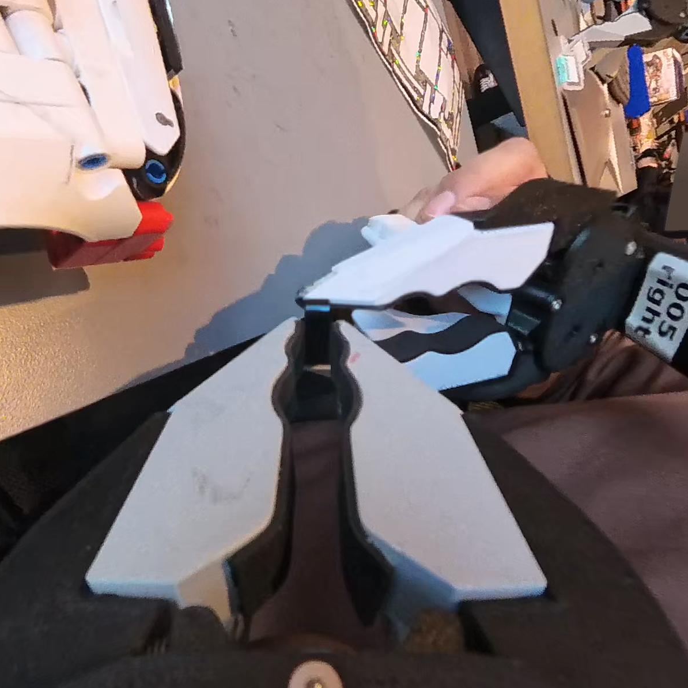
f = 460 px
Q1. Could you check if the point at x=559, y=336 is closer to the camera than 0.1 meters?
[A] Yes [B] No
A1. [B] No

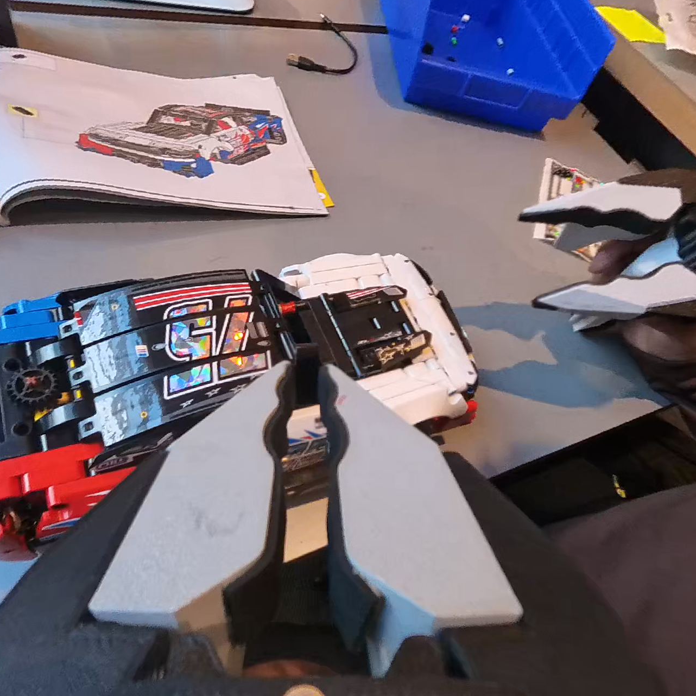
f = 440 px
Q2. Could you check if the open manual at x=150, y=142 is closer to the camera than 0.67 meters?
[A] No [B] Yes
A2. [B] Yes

